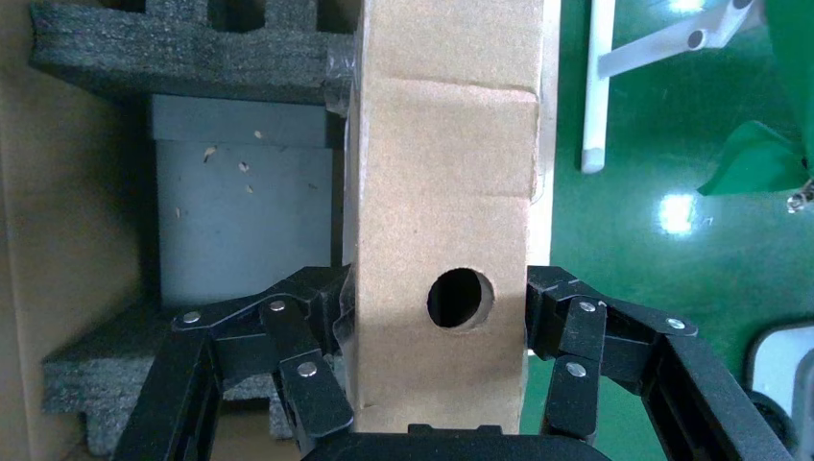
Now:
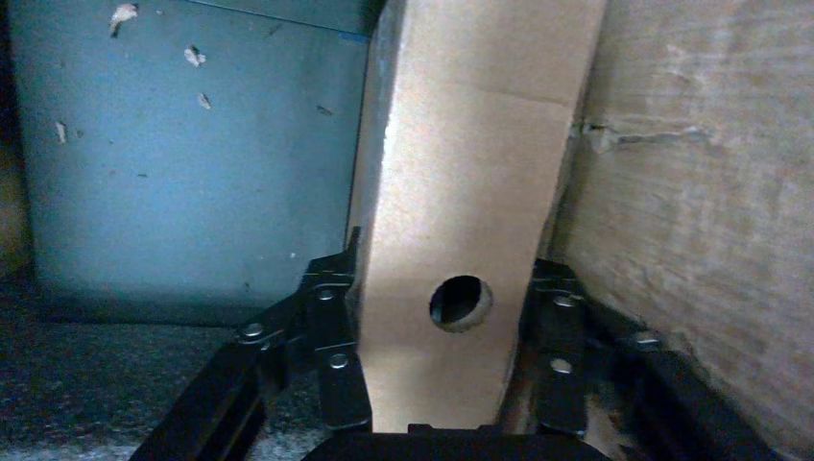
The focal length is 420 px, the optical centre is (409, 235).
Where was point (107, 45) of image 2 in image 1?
[201, 167]
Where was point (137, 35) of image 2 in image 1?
[216, 160]
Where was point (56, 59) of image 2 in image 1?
[177, 177]
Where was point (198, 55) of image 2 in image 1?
[245, 166]
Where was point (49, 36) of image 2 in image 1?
[174, 167]
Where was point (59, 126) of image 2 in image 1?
[177, 209]
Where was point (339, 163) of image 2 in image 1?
[324, 214]
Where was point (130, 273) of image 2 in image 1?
[210, 288]
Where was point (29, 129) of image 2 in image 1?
[162, 213]
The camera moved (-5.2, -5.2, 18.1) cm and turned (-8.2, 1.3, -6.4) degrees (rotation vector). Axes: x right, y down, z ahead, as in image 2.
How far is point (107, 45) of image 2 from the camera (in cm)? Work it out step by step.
Same point in image 1: (201, 167)
Lens distortion: small
Without the rotation = (201, 167) rotated by (8.2, -1.3, 6.4) degrees = (193, 77)
Shift in x = 193 - 107 = 86 px
Pixels from centre = 193 - 409 = -216 px
Depth = (focal length * move right - pixels from centre * move ahead) / shift = (420 * (-5.2) - (-216) * 18.1) / 86 = (-2184 - (-3909.6)) / 86 = 1725.6 / 86 = 20.1 cm
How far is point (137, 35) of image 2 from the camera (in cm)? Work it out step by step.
Same point in image 1: (216, 160)
Lens distortion: small
Without the rotation = (216, 160) rotated by (8.2, -1.3, 6.4) degrees = (210, 72)
Shift in x = 210 - 137 = 73 px
Pixels from centre = 210 - 409 = -199 px
Depth = (focal length * move right - pixels from centre * move ahead) / shift = (420 * (-5.2) - (-199) * 18.1) / 73 = (-2184 - (-3601.9)) / 73 = 1417.9 / 73 = 19.4 cm
